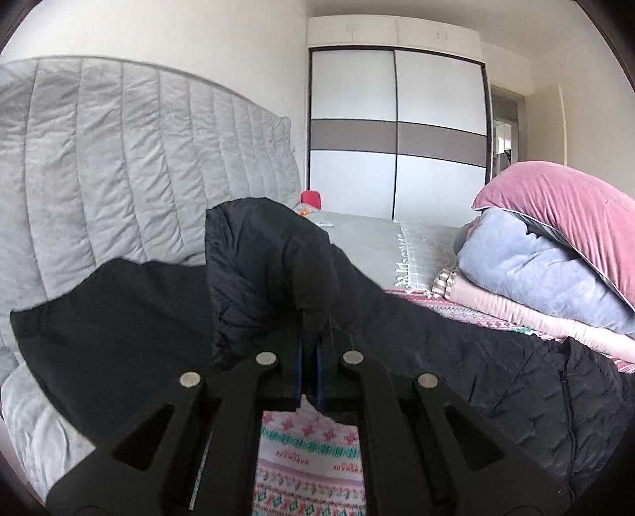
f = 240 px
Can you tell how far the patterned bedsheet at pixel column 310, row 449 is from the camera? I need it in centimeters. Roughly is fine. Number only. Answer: 24
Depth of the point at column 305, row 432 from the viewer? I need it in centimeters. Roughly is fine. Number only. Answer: 26
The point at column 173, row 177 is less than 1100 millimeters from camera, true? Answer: yes
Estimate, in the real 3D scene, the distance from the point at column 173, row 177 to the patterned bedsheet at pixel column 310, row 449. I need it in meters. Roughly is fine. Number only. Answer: 0.70
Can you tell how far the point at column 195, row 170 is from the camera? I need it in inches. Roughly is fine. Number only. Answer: 27
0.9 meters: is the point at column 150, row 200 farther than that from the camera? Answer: no
